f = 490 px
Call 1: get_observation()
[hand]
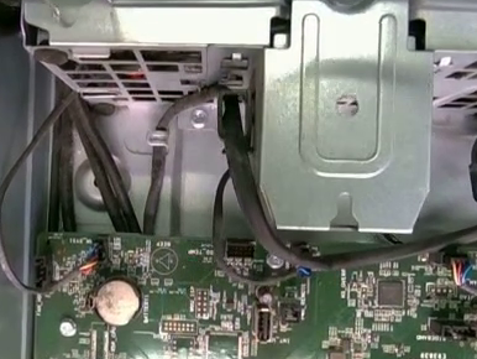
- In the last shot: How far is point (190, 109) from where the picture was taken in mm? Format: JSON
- {"result_mm": 235}
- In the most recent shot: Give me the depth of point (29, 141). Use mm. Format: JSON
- {"result_mm": 212}
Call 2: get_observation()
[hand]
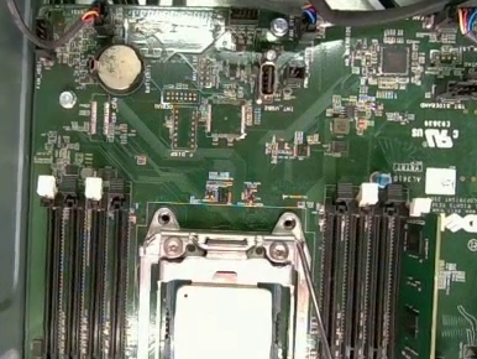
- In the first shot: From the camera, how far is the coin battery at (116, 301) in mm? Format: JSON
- {"result_mm": 213}
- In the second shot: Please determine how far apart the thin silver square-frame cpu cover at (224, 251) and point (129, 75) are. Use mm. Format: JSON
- {"result_mm": 88}
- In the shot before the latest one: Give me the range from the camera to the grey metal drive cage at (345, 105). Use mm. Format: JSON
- {"result_mm": 145}
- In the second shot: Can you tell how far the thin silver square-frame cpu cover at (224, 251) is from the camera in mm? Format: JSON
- {"result_mm": 214}
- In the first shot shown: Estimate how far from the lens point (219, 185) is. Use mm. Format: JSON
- {"result_mm": 226}
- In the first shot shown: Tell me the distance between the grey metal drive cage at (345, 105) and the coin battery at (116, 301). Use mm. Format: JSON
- {"result_mm": 132}
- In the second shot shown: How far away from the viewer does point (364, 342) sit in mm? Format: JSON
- {"result_mm": 222}
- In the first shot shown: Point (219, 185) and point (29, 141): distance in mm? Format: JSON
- {"result_mm": 88}
